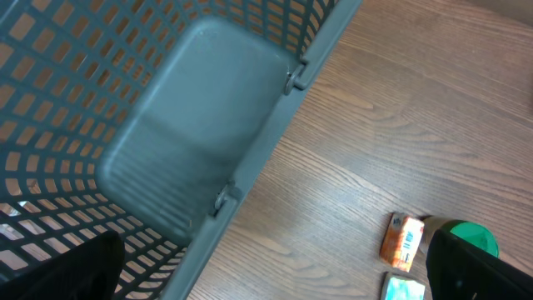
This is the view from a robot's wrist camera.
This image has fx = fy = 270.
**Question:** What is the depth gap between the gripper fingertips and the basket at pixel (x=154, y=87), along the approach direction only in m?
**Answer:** roughly 0.393 m

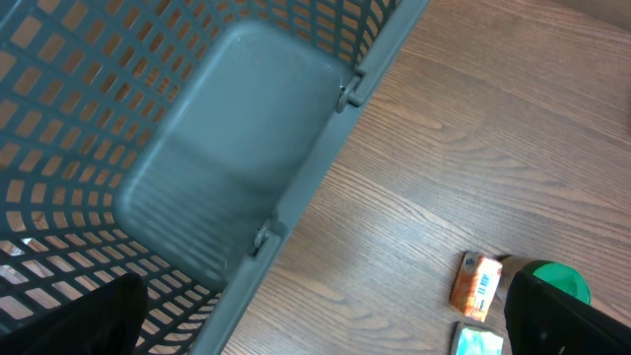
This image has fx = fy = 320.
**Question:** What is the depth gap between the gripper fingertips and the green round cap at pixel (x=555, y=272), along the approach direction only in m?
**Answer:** roughly 0.198 m

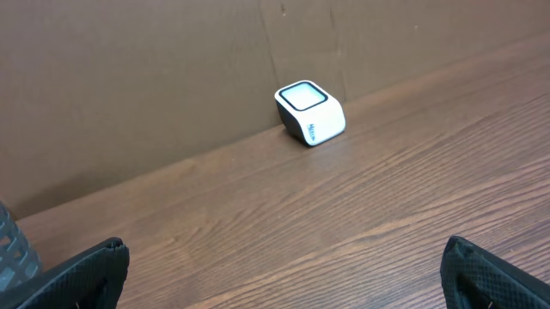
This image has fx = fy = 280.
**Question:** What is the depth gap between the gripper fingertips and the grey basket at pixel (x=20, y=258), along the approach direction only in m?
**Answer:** roughly 0.180 m

